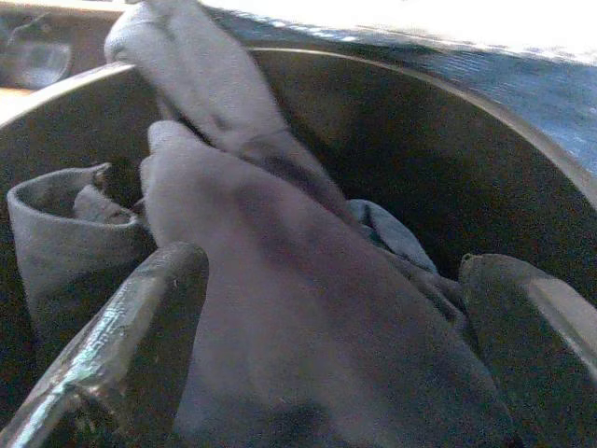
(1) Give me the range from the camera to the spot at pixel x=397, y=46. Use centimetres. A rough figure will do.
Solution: ~20 centimetres
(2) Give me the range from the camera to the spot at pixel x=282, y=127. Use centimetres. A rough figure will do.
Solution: ~21 centimetres
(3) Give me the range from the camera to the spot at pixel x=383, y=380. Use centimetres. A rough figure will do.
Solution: ~12 centimetres
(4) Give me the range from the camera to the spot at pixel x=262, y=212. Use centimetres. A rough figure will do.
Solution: ~16 centimetres
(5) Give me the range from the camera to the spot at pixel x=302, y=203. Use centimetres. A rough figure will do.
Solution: ~17 centimetres
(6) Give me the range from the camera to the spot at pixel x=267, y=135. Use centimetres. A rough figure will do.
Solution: ~21 centimetres
